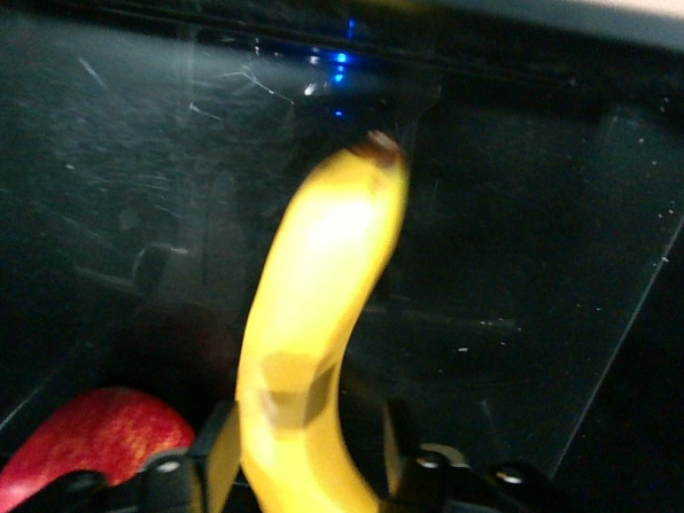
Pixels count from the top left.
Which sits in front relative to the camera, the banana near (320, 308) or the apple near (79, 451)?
the banana

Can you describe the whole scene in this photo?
A yellow banana stands out against a dark, shiny, scratched surface, with a round red fruit at the lower left. The dark jaws of a gripper reach in from the bottom edge, and a few small blue lights or reflections show near the top.

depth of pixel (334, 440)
0.163 m

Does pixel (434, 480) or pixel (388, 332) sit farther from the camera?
pixel (388, 332)

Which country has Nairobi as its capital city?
Kenya

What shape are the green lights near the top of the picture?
They're blue, not green, and look like small dots.

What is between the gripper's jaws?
A yellow banana is between the jaws.

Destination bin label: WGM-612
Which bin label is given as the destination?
The destination bin label is WGM-612.

